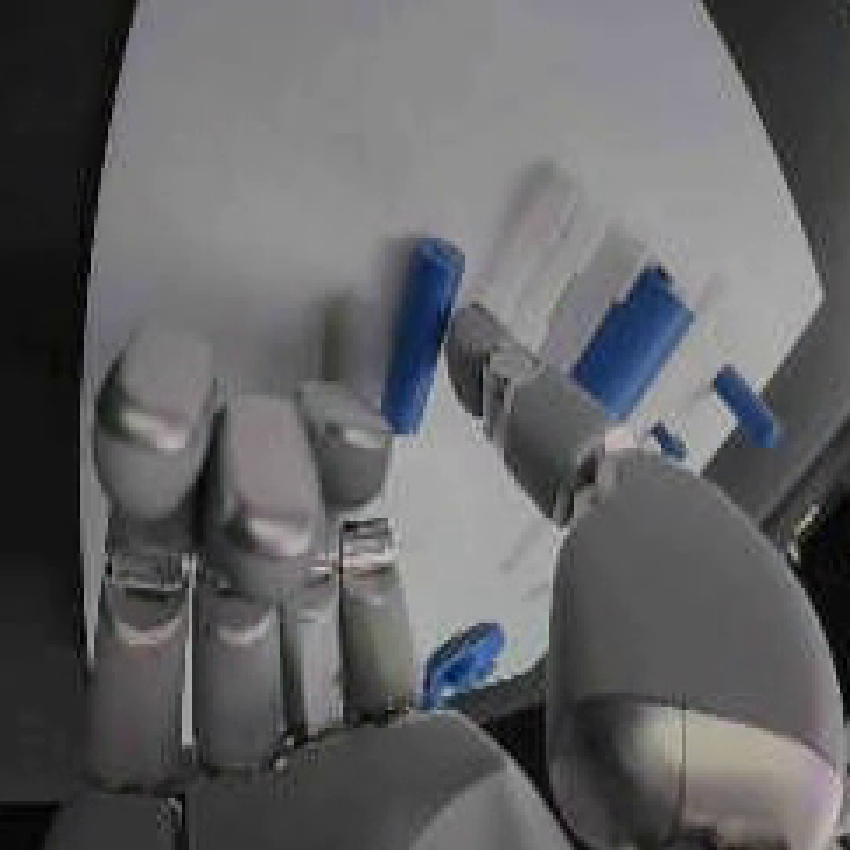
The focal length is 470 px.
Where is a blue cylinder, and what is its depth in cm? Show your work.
Location: (631, 344)
Edge pixels: (603, 319), (667, 362)
Size in the image = sqrt((667 - 603)**2 + (362 - 319)**2) = 77 px
Physical size ~ 2.6 cm
Depth = focal length * physical size / size in the image = 470 * 2.6 / 77 = 15.9 cm
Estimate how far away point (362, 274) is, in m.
0.128
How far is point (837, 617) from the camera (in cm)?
204.3
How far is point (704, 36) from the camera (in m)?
0.116
